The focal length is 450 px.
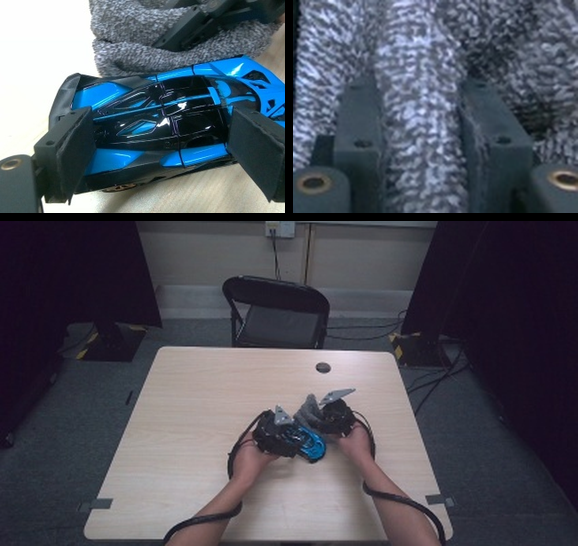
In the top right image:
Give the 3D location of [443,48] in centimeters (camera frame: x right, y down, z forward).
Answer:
(0.1, -1.1, 8.5)

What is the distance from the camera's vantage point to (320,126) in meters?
0.09

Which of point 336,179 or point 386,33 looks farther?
point 386,33

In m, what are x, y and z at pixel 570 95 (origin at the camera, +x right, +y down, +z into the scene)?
(0.026, -0.002, 0.090)

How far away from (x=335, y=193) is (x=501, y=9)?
4.8 centimetres

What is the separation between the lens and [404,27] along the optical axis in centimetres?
8.5

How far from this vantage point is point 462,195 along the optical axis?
3.02 inches

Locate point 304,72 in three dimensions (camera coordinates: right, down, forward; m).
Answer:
(-0.026, -0.007, 0.087)

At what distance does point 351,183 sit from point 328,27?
1.35 inches

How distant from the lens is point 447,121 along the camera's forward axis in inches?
3.14

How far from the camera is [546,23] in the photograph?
0.282 feet

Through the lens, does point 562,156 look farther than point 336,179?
Yes

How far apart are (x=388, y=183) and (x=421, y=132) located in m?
0.01

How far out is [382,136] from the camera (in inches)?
2.85

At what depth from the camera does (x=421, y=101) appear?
0.259ft

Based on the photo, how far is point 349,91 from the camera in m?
0.09

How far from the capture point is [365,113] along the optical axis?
0.08m

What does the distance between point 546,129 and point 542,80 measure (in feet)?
0.04

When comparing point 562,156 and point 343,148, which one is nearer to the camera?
point 343,148

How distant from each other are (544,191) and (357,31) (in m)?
0.05
